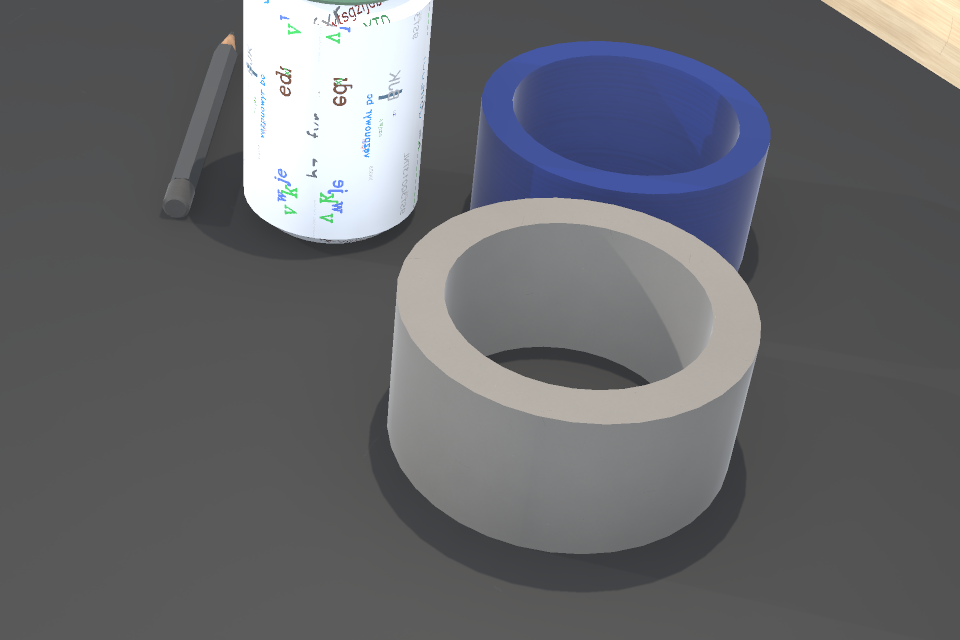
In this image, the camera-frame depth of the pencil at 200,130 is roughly 57.7 cm.
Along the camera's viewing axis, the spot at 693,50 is 67.5 cm out.
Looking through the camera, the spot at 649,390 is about 42.5 cm away.
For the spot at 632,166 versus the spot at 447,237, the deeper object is the spot at 632,166.
